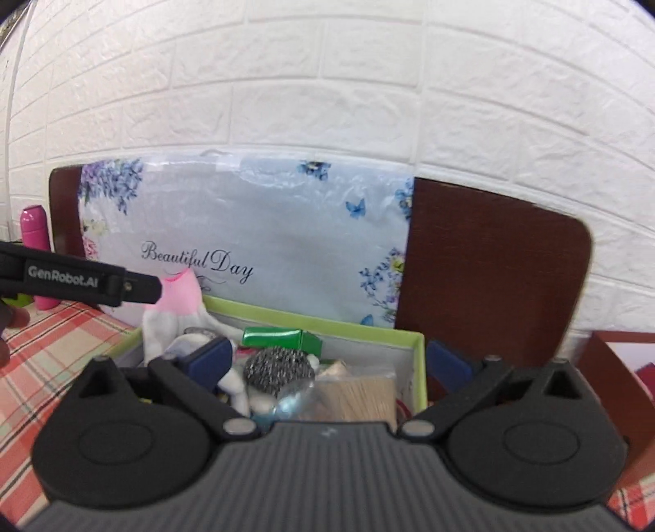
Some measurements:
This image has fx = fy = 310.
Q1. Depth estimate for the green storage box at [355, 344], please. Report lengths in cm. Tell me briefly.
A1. Measured from the camera, the green storage box at [355, 344] is 30.7 centimeters away.

